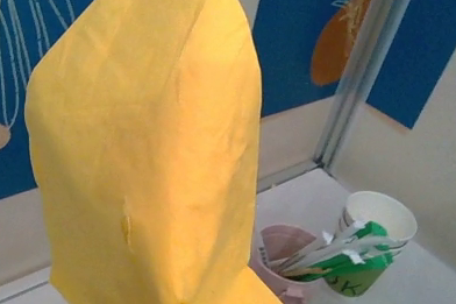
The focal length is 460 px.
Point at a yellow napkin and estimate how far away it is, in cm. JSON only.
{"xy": [143, 101], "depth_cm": 10.1}
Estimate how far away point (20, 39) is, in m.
0.438
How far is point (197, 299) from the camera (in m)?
0.099
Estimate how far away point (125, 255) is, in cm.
10.2
